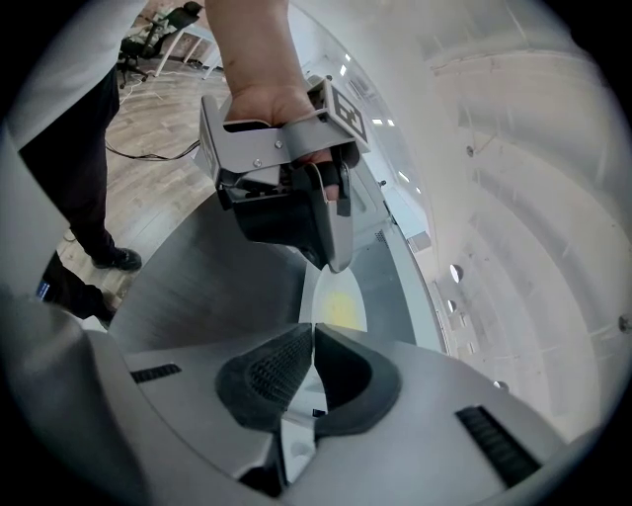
In camera coordinates, the plate @ (x=341, y=301) has a depth of 15.2 cm.
The camera sees the spot at pixel (x=248, y=293) at a depth of 24.9 cm.
The z-distance from the camera to the spot at pixel (x=341, y=300) is 15.2 cm.
The spot at pixel (x=265, y=162) and the plate @ (x=341, y=301) sit about 14.2 cm from each other.
The straight-line distance between the spot at pixel (x=247, y=147) and the spot at pixel (x=374, y=295) is 51.5 cm.
From where the picture was taken, the spot at pixel (x=205, y=296) is about 19.0 cm away.
